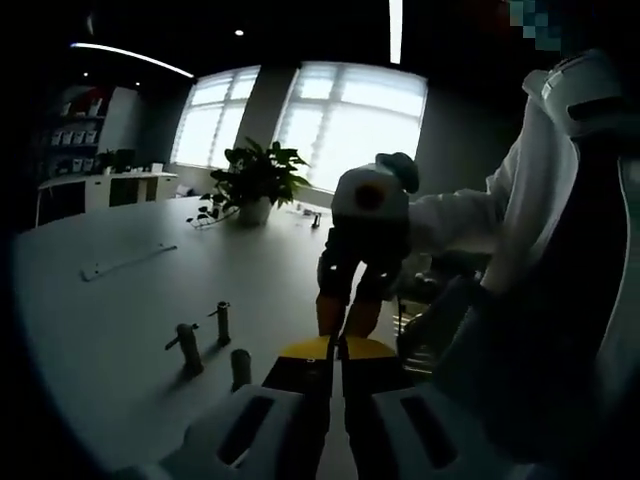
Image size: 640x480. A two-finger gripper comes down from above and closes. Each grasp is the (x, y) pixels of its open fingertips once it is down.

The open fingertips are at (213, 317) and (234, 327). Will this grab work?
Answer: Yes

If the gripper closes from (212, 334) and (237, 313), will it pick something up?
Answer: Yes

